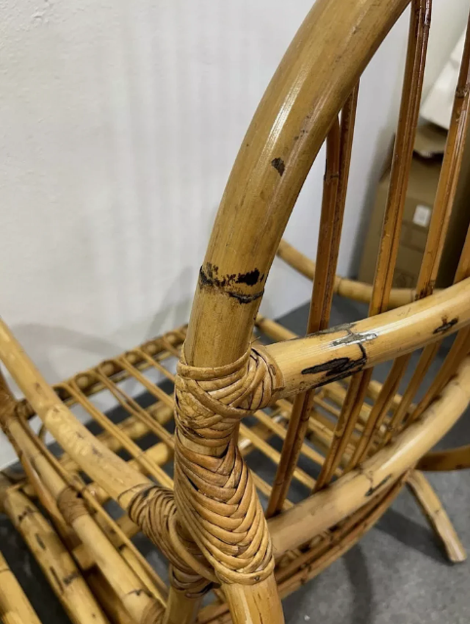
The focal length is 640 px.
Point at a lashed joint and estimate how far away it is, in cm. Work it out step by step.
Location: (223, 464)
Opposite edges: (218, 367), (227, 582)
Apparent span = √((227 − 218)² + (582 − 367)²) = 215 px
Real span ≈ 11.4 cm
Distance from the camera = focal length × real span / apparent span = 640 × 11.4 / 215 = 33.9 cm
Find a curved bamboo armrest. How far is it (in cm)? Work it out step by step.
Location: (341, 282)
Opposite edges: (276, 253), (437, 291)
Apparent span = √((437 − 276)² + (291 − 253)²) = 165 px
Real span ≈ 19.9 cm
Distance from the camera = focal length × real span / apparent span = 640 × 19.9 / 165 = 77.2 cm
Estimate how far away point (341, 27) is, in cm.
28.3
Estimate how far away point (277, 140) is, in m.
0.289
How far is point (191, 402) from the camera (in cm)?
32.1
